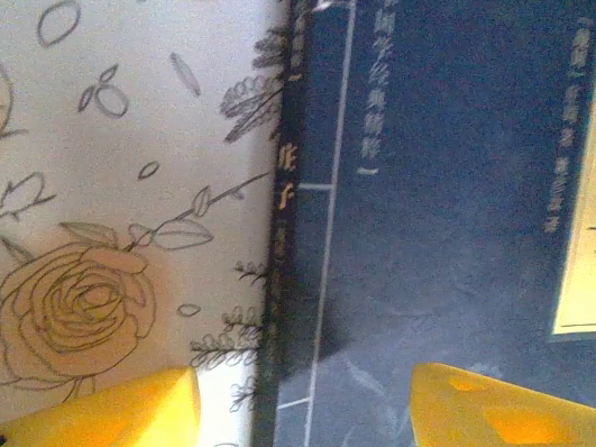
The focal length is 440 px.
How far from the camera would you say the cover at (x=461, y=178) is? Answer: 0.106 m
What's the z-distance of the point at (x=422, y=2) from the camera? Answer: 0.095 m
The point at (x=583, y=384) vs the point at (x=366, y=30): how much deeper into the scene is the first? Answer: 0.045 m
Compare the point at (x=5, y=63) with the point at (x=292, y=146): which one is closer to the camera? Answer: the point at (x=5, y=63)
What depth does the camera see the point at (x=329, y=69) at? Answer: 0.088 m
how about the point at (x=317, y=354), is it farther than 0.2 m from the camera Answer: nope
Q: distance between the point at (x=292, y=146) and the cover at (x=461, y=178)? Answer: 0.044 m
